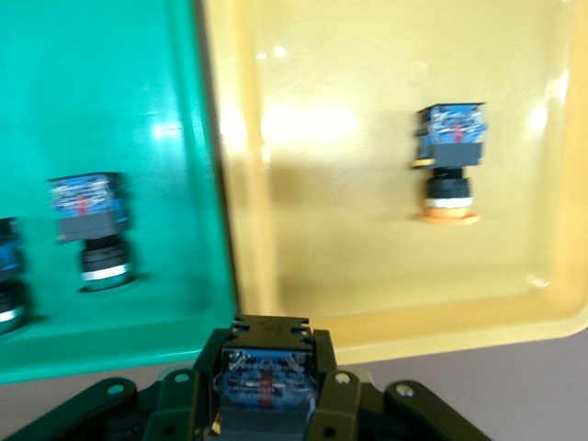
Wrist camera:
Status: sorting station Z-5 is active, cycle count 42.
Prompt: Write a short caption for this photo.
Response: Gripper beside two colored trays

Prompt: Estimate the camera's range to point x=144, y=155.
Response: 24.0 cm

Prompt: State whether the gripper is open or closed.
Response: Closed on an object

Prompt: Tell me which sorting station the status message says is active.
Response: The active sorting station is Z-5.

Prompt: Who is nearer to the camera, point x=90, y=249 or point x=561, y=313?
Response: point x=90, y=249

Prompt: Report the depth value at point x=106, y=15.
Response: 22.1 cm

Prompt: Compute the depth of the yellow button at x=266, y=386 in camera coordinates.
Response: 12.8 cm

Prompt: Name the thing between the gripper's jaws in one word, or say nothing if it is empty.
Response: Button

